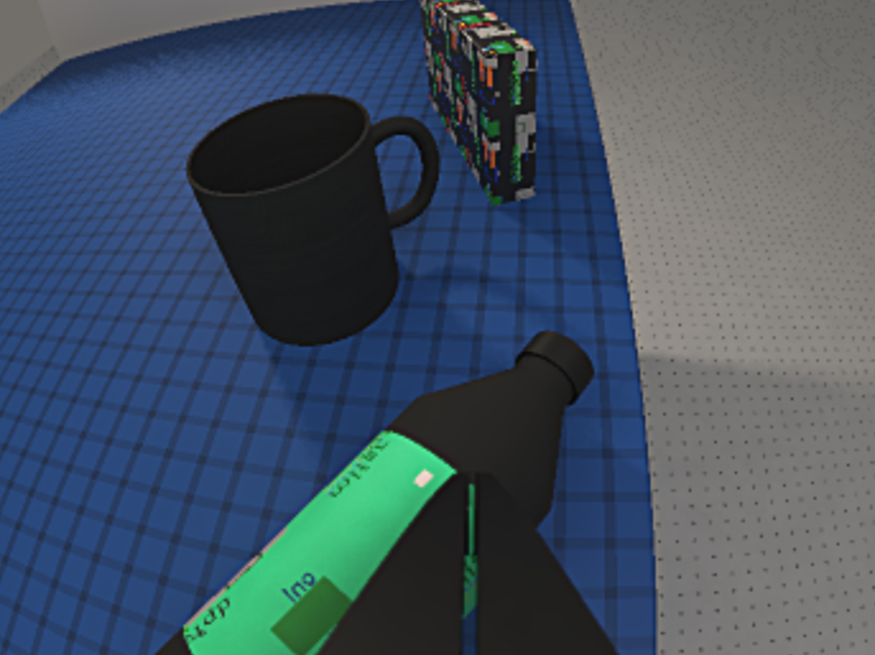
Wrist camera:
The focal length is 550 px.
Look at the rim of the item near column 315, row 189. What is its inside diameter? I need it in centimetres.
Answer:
8.5 centimetres
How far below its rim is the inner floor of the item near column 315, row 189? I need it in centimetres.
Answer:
9.5 centimetres
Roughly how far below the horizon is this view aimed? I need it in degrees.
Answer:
50°
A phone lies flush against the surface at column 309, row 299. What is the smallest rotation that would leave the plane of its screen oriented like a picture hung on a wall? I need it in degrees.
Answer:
0°
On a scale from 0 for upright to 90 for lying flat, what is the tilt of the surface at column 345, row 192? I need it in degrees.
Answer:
0°
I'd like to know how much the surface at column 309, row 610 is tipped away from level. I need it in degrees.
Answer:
7°
